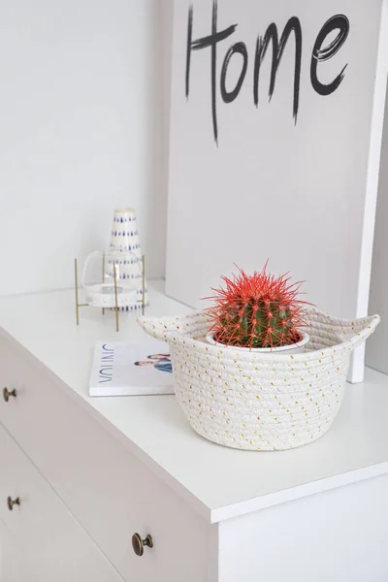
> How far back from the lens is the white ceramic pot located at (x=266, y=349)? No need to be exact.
4 feet
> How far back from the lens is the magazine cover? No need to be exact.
5 feet
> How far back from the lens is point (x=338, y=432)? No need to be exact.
4 feet
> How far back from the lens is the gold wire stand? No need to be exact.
6 feet
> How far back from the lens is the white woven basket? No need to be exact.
4 feet
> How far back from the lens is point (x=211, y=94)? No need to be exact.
6 feet
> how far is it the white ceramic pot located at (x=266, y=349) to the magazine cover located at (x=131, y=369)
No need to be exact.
1 foot
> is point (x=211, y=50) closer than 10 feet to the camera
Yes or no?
Yes
